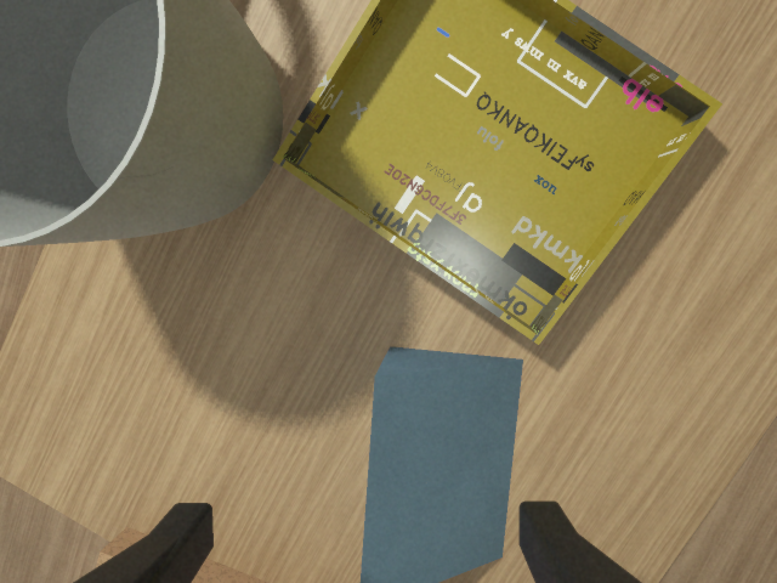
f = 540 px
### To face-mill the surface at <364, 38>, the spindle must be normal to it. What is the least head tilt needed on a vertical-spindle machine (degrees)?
Approx. 89°

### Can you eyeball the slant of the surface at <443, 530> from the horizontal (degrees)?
Approx. 40°

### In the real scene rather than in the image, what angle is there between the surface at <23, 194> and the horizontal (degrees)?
Approx. 87°

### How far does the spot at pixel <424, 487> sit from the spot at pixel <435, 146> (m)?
Approx. 0.119 meters

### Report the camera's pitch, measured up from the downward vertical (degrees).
Approx. 10°

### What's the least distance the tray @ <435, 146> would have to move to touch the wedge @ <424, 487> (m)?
Approx. 0.010 meters

